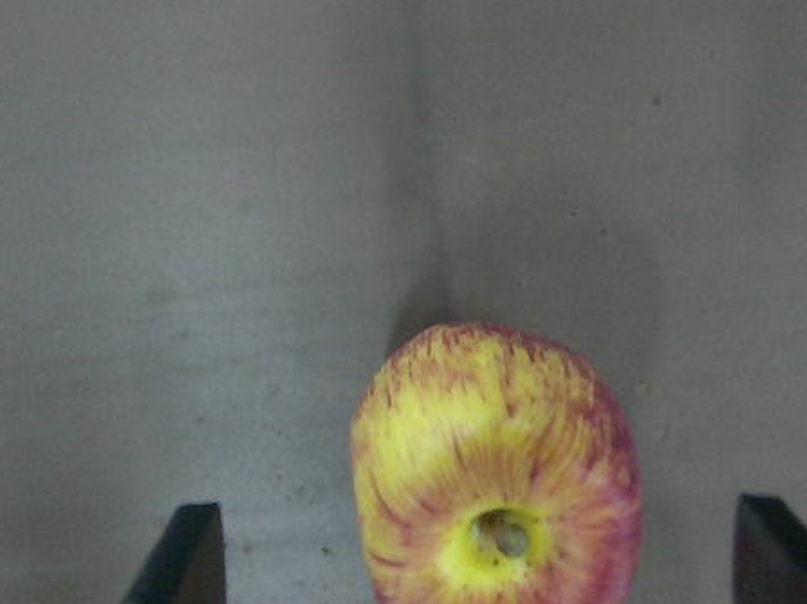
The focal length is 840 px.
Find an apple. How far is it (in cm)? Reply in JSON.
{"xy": [499, 480], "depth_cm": 16.7}
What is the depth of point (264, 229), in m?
0.228
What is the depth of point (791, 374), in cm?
23.0
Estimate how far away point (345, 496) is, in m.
0.234
